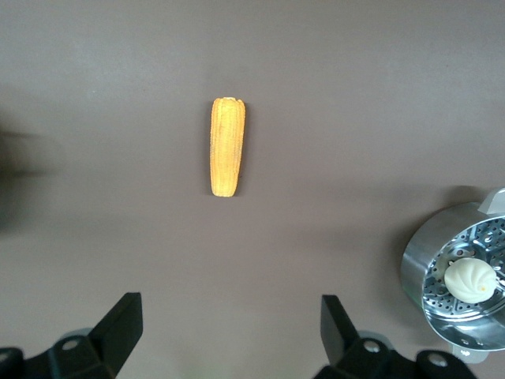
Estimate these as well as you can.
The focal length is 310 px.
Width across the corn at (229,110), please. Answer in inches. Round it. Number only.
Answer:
2
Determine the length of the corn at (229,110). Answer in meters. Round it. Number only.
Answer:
0.15
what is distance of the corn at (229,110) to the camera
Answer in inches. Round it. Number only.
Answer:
18
